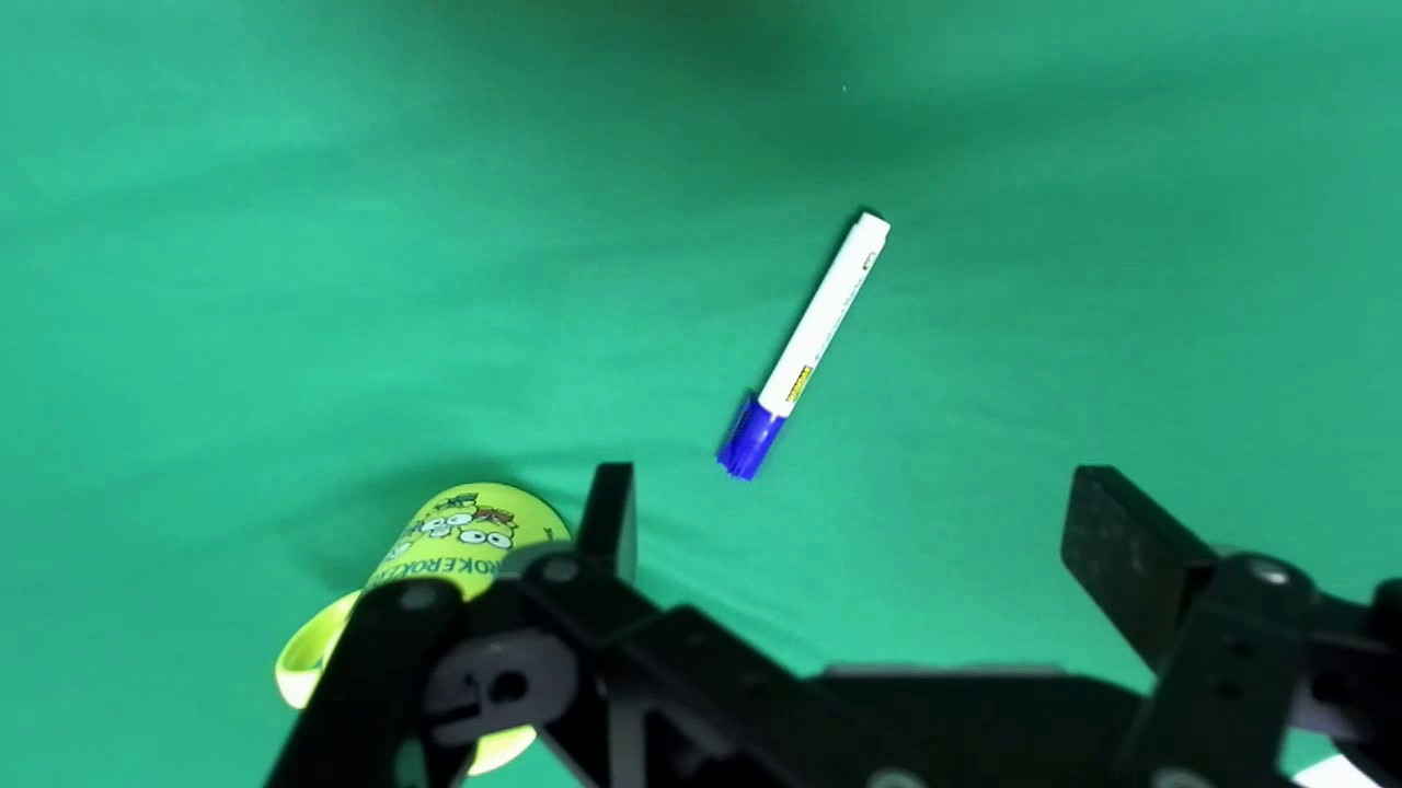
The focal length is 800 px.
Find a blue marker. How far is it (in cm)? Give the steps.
Pixel: (767, 412)
Edges: (729, 473), (882, 220)
Size in the image = sqrt((882 - 729)^2 + (473 - 220)^2) = 296 px
True size: about 13.2 cm
Distance = focal length * true size / size in the image = 800 * 13.2 / 296 = 35.7 cm
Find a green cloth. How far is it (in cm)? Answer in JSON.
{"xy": [421, 236], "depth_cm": 34.5}
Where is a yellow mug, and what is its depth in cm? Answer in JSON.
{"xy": [479, 521], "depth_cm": 34.8}
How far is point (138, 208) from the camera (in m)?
0.338
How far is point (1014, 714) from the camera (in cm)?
9.0
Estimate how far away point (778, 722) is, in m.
0.079
